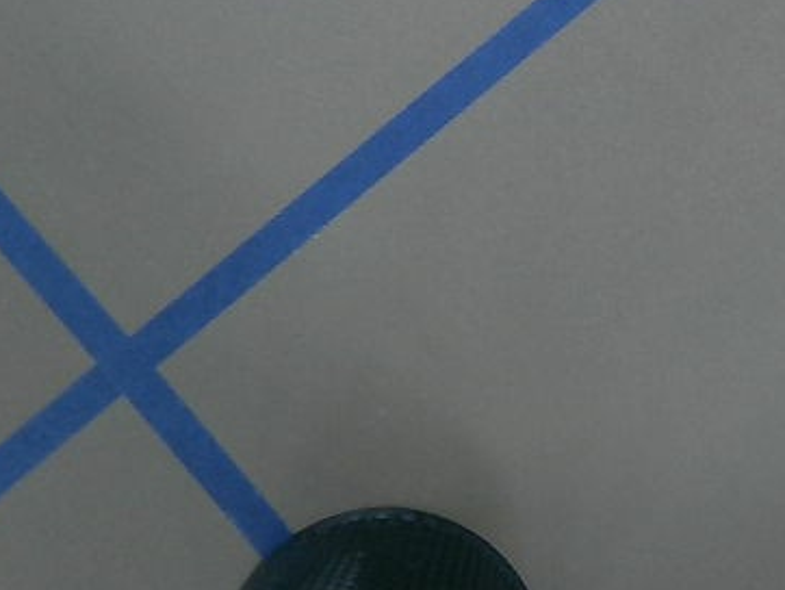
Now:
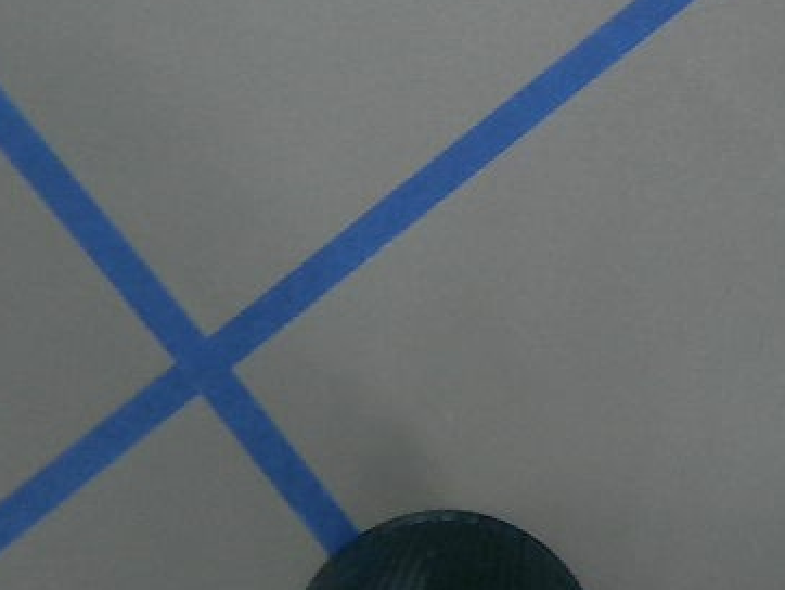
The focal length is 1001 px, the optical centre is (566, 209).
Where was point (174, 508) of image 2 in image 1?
[100, 513]
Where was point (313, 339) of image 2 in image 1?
[240, 334]
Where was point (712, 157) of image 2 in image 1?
[651, 136]
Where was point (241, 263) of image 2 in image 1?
[162, 257]
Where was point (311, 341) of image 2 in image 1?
[238, 337]
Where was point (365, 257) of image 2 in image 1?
[292, 248]
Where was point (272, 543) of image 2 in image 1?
[203, 546]
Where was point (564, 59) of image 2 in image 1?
[495, 37]
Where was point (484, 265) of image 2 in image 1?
[417, 254]
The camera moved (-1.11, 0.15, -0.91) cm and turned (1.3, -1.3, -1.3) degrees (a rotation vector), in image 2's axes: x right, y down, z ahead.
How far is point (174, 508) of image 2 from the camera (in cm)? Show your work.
Same point in image 1: (100, 513)
Lens distortion: small
With the camera's turn undone = (100, 513) rotated by (-1.3, 1.3, 1.3) degrees = (117, 524)
Disparity in x = 117 - 174 = -57 px
Pixels from centre = 117 - 566 = -449 px
Depth = (focal length * move right - pixels from centre * move ahead) / disparity = (1001 * (-1.11) - (-449) * (-0.91)) / (-57) = (-1111.11 - 408.59) / (-57) = -1519.7 / (-57) = 26.7 cm
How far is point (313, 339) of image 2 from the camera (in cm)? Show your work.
Same point in image 1: (240, 334)
Lens distortion: small
With the camera's turn undone = (240, 334) rotated by (-1.3, 1.3, 1.3) degrees = (261, 349)
Disparity in x = 261 - 313 = -52 px
Pixels from centre = 261 - 566 = -305 px
Depth = (focal length * move right - pixels from centre * move ahead) / disparity = (1001 * (-1.11) - (-305) * (-0.91)) / (-52) = (-1111.11 - 277.55) / (-52) = -1388.66 / (-52) = 26.7 cm
